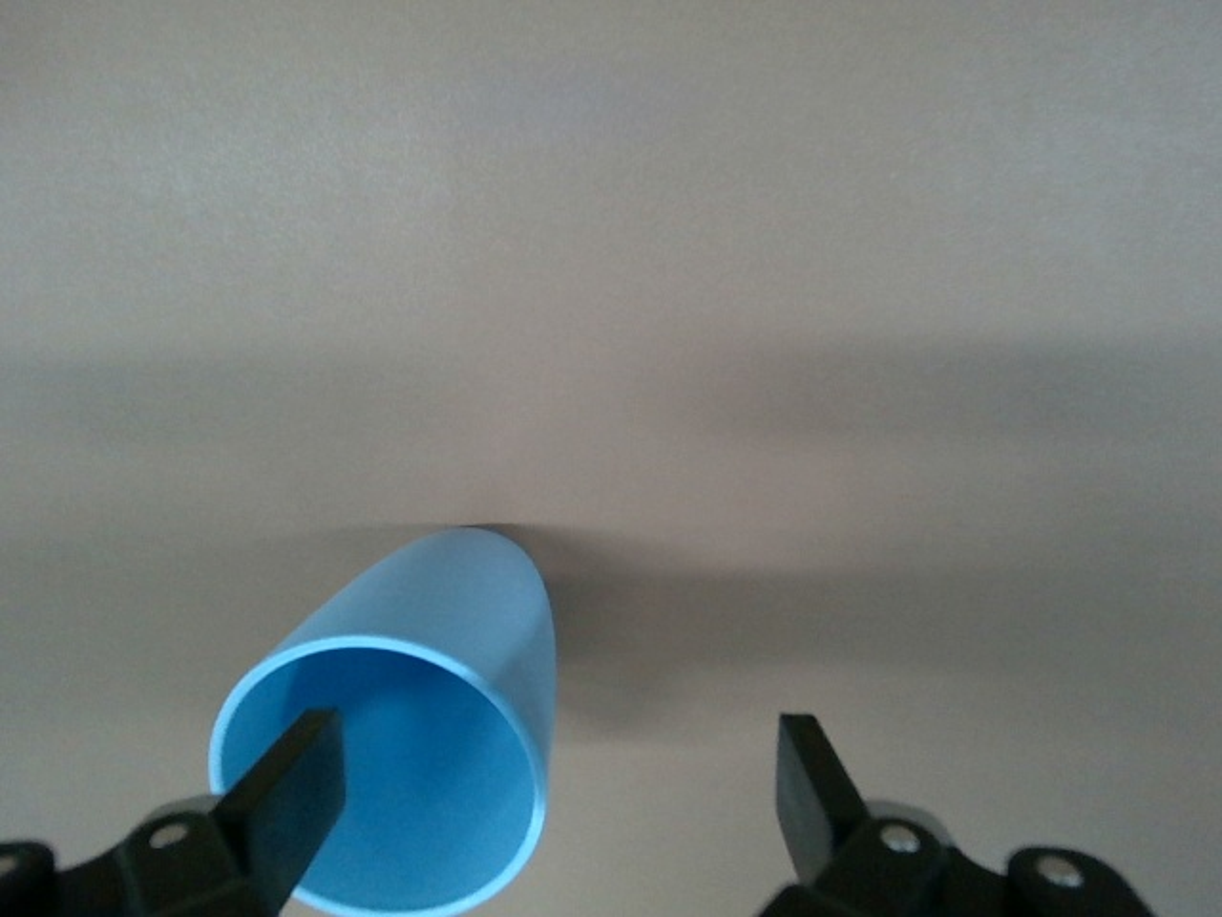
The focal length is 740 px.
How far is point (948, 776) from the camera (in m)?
0.278
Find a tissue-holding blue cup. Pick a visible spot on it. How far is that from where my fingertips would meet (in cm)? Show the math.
Where the fingertips would meet: pixel (567, 730), depth ≈ 16.4 cm
Tissue-holding blue cup: pixel (430, 650), depth ≈ 16.1 cm
Ahead = object depth - fingertip depth = 16.1 - 16.4 = -0.3 cm
Right of the fingertips ≈ -3.0 cm
Down from the fingertips ≈ -1.9 cm
Total distance = sqrt(ahead^2 + right^2 + down^2) = sqrt((-0.3)^2 + (-3.0)^2 + (-1.9)^2) = 3.6 cm
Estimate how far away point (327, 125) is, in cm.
23.1
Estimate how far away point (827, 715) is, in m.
0.274
